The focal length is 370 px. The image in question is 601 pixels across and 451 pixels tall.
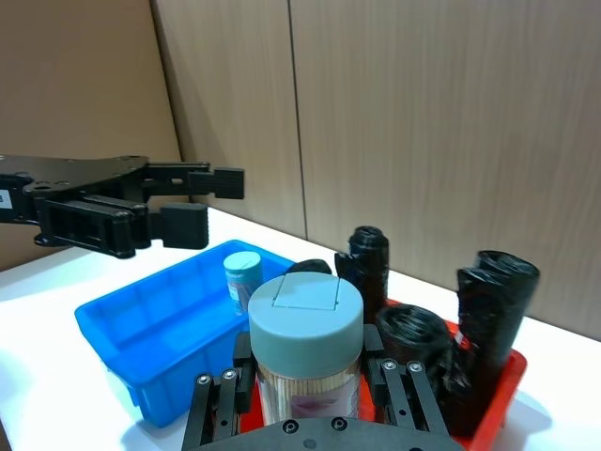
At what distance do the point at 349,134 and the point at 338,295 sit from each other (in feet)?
1.50

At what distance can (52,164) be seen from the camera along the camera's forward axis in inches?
7.49

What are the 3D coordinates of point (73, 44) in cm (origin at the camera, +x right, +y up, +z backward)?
(-42.9, 34.6, -69.7)

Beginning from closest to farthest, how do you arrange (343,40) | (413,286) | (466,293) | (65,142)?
(466,293) → (343,40) → (413,286) → (65,142)

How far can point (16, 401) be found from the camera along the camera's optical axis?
40.5cm

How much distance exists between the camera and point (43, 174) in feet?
0.57

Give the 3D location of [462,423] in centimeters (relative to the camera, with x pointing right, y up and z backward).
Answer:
(14.0, -16.9, -31.5)

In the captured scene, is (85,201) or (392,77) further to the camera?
(392,77)

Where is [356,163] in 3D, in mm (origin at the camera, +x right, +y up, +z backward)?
(89, 98, -576)

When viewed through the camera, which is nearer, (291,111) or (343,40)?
(343,40)

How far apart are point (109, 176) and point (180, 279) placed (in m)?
0.36

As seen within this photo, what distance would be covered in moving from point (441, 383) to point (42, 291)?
639 millimetres

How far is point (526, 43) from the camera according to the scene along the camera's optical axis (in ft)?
1.23

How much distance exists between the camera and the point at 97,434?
361mm

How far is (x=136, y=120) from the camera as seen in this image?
0.82 m

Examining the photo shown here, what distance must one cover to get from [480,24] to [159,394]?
501mm

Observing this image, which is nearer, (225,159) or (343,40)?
(343,40)

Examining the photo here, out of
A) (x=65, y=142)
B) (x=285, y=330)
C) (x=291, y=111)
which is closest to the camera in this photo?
(x=285, y=330)

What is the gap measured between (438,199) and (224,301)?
33.6 cm

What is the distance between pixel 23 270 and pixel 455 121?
767mm

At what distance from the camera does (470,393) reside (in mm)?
307

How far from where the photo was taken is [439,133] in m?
0.47

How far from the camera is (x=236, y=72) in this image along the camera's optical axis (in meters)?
0.69
